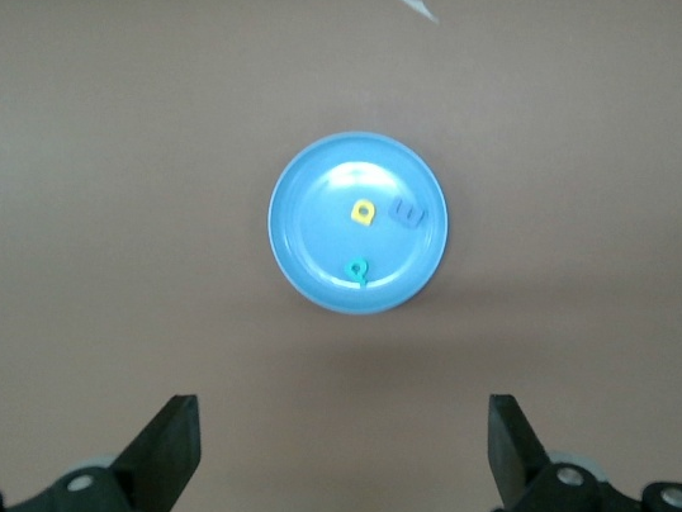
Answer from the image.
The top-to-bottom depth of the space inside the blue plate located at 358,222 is 1.8 cm.
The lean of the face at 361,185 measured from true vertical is 89°.
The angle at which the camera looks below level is 78°.
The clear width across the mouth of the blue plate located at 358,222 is 18.6 cm.
